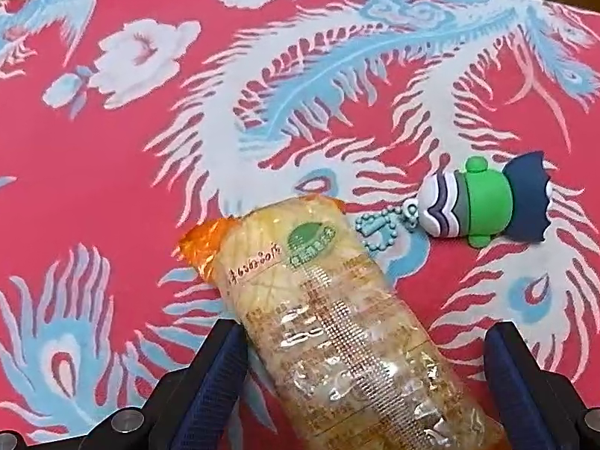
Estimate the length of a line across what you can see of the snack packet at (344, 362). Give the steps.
Physical span ≈ 4.0 cm
Edges: (279, 398), (419, 322)
Span in the image = sqrt((419 - 279)^2 + (398 - 322)^2) = 159 px
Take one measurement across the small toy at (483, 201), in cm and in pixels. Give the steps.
Physical span ≈ 2.9 cm
Edges: (480, 156), (487, 244)
Span in the image = sqrt((487 - 480)^2 + (244 - 156)^2) = 88 px
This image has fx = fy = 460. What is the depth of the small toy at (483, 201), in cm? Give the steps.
Depth = focal length * physical span / span in the image = 460 * 2.9 / 88 = 15.2 cm
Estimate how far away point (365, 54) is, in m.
0.210
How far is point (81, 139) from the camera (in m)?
0.170
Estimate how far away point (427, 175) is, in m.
0.168
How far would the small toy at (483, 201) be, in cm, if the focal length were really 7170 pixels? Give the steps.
Depth = focal length * physical span / span in the image = 7170 * 2.9 / 88 = 236.3 cm
